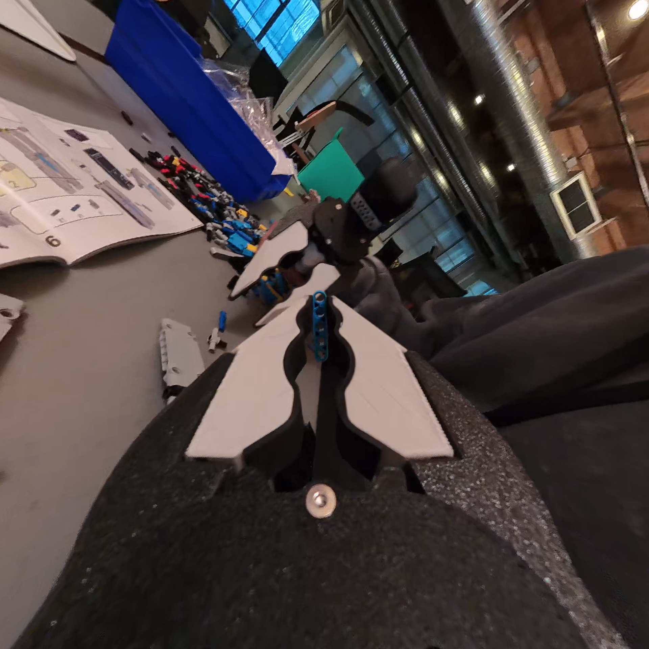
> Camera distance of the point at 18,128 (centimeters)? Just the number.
19
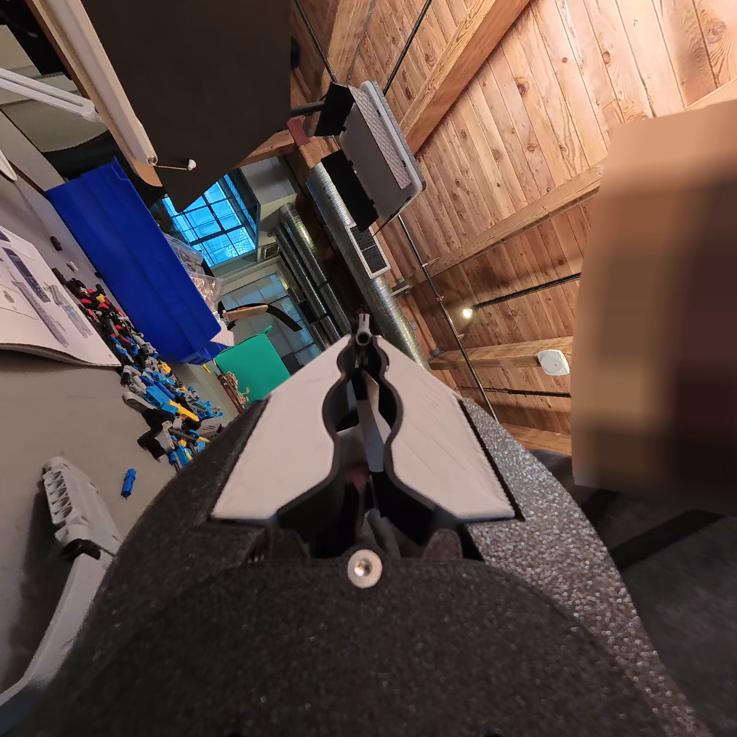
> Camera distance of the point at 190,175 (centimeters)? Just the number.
46
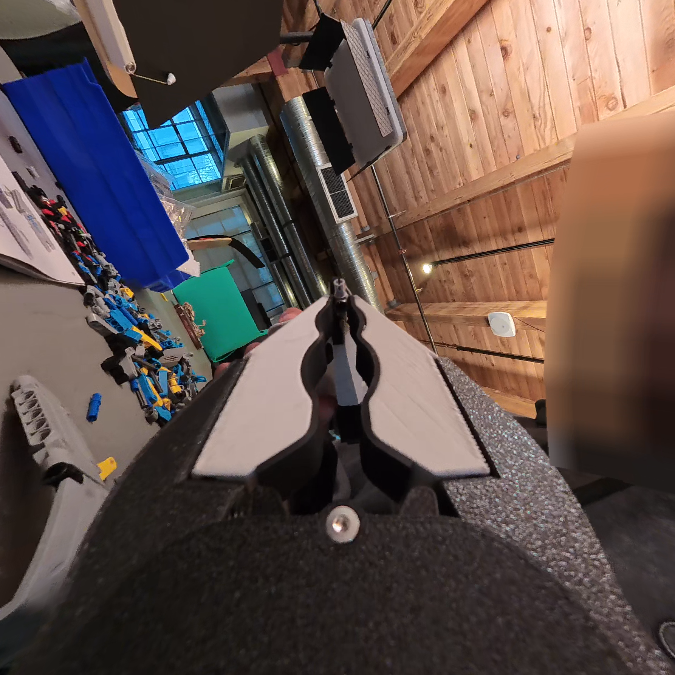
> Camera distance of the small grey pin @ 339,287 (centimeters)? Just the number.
15
